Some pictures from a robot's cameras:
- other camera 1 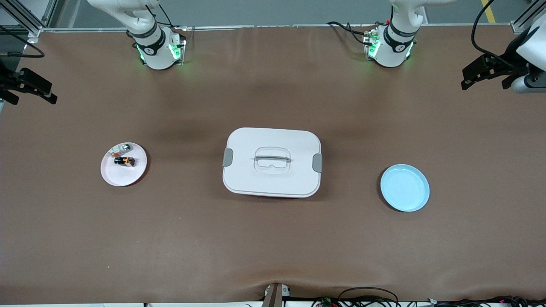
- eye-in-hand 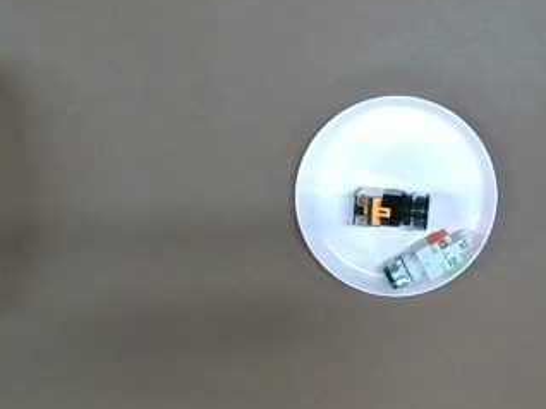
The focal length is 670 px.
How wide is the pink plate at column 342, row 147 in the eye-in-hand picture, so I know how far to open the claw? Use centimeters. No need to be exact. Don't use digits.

Nineteen centimetres

